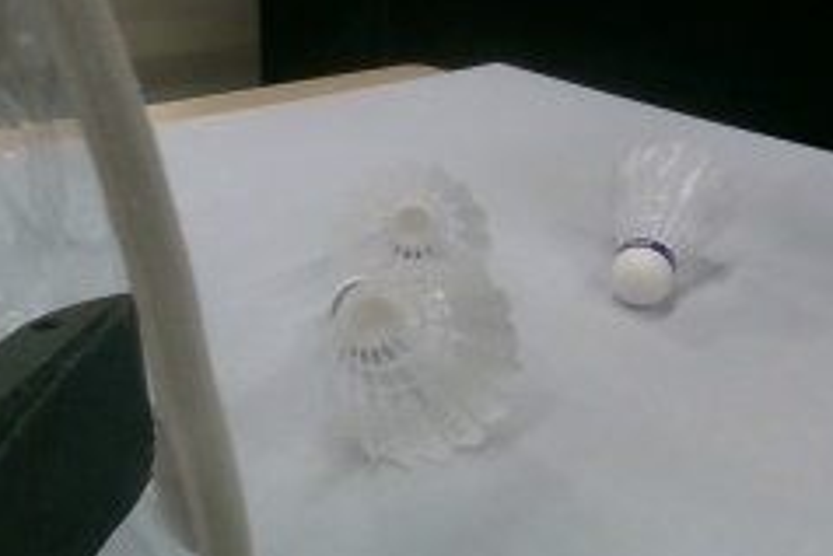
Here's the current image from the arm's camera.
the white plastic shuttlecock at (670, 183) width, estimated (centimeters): 5
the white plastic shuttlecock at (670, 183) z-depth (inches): 14
